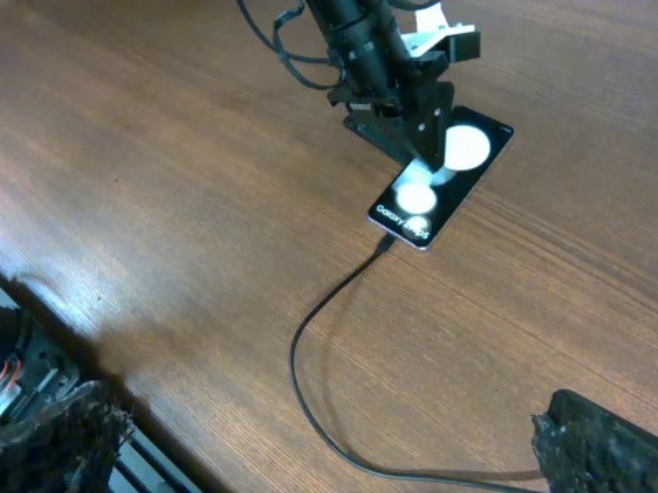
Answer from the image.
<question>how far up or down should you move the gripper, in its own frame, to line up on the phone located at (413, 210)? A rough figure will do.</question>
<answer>8 cm down</answer>
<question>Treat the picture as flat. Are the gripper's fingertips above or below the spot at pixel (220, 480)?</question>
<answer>above</answer>
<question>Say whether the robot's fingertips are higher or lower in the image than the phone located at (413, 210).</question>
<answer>lower</answer>
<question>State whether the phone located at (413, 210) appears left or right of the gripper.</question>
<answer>right</answer>
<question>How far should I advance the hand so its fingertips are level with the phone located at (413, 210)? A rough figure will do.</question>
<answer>~34 cm</answer>
